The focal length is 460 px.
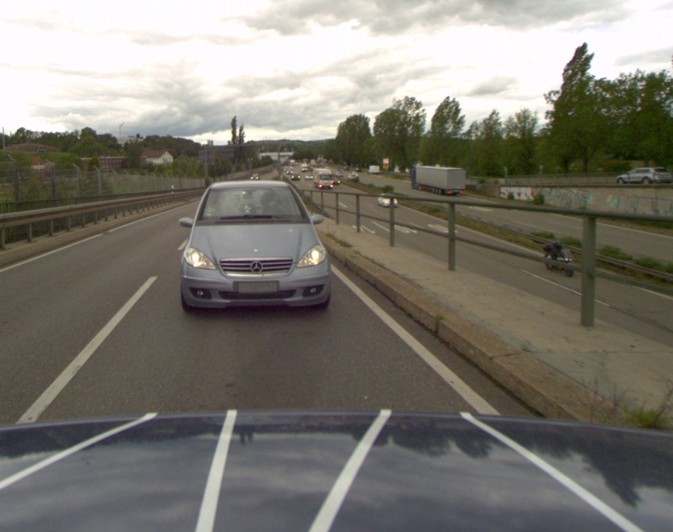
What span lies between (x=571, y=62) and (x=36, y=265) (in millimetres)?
81272

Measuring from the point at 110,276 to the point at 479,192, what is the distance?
2778 inches

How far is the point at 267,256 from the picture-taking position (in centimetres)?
510

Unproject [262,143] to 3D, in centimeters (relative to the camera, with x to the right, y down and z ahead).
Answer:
(-1149, -1822, 6624)

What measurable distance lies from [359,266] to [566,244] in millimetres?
26770

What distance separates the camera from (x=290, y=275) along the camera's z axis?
5.06 m

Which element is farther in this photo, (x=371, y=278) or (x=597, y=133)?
(x=597, y=133)

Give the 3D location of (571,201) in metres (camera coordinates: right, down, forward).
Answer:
(23.65, -7.39, 54.64)

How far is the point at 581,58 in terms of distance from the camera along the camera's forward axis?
233ft

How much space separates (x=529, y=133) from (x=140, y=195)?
76.3 meters

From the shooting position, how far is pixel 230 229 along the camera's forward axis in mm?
5573

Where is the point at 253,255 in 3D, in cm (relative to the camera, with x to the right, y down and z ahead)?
(-99, -11, 512)

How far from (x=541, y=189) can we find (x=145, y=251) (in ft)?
186

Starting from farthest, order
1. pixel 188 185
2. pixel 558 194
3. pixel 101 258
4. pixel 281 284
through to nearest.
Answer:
1. pixel 558 194
2. pixel 188 185
3. pixel 101 258
4. pixel 281 284

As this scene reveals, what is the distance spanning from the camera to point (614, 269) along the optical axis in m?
28.5

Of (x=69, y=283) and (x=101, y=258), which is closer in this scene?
(x=69, y=283)

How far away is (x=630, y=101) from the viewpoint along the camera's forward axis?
54.3 m

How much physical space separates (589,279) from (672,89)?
61567mm

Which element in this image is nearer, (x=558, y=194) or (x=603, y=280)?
(x=603, y=280)

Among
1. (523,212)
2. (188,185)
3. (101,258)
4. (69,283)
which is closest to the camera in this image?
(69,283)

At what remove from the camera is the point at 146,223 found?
17928 mm

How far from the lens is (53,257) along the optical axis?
31.7ft

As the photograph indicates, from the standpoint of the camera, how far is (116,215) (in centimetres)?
1768
